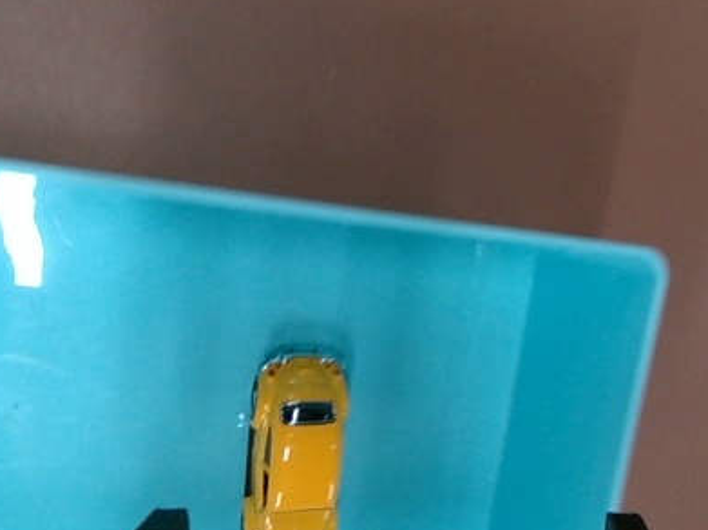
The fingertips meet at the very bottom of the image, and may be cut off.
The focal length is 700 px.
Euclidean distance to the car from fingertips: 6.9 in
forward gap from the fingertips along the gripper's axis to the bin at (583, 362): 7.4 in
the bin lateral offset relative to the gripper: Right 3.2 in
